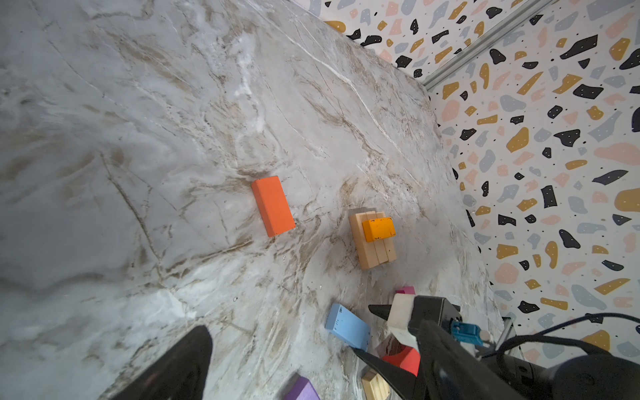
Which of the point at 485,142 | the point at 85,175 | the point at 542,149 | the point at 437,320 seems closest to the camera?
the point at 85,175

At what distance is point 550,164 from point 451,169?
0.222 metres

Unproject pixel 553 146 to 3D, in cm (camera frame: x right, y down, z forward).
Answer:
(60.6, -15.3, 58.1)

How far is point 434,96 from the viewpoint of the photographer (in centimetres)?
76.4

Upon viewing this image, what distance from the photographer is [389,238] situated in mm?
366

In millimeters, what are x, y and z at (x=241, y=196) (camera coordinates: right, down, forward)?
(-82, -13, 243)

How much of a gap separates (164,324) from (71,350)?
0.164ft

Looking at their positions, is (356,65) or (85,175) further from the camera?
(356,65)

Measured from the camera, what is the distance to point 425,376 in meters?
0.088

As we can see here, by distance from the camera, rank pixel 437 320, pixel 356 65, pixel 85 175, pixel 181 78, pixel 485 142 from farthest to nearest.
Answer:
pixel 485 142, pixel 356 65, pixel 181 78, pixel 437 320, pixel 85 175

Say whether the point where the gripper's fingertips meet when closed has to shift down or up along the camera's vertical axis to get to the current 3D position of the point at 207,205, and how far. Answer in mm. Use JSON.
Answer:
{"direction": "up", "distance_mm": 55}

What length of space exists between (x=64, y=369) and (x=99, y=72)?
8.30 inches

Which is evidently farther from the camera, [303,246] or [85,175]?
[303,246]

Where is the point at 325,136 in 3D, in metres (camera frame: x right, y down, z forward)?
(0.013, -0.108, 0.357)

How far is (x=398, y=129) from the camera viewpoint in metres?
0.527

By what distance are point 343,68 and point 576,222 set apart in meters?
0.675

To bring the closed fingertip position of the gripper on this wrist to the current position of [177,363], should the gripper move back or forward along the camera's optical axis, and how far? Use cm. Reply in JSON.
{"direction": "back", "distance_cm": 2.1}

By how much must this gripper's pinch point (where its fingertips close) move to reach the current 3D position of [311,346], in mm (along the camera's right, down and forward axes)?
(-6, 89, 154)

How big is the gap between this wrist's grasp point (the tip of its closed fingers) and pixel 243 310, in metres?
0.144

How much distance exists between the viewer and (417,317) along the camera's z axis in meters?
0.225

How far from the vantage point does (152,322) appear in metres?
0.172

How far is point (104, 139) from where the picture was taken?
0.599 ft

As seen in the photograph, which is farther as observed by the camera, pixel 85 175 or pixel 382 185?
pixel 382 185

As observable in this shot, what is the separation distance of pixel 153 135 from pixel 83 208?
0.078 m

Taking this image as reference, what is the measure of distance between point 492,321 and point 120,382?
75.6 centimetres

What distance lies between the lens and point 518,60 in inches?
24.09

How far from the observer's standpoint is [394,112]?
536mm
